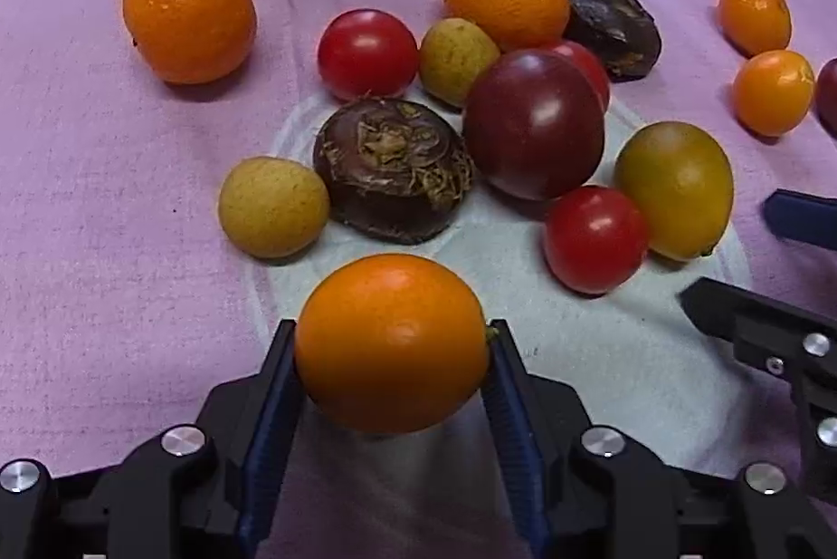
Suppose the image were accidentally flipped horizontally. Would the dark wrinkled fruit at <396, 169> then show up to the left or right of the red tomato at <597, 235>?
A) left
B) right
B) right
Suppose the frame were flipped horizontally; would the dark wrinkled fruit at <396, 169> then be leftward of the red tomato at <597, 235>?
A) no
B) yes
A) no
Discarding the one that sits higher in the picture, which of the dark wrinkled fruit at <396, 169> or the small orange fruit at <391, 349> is kept?
A) the small orange fruit
B) the dark wrinkled fruit
A) the small orange fruit
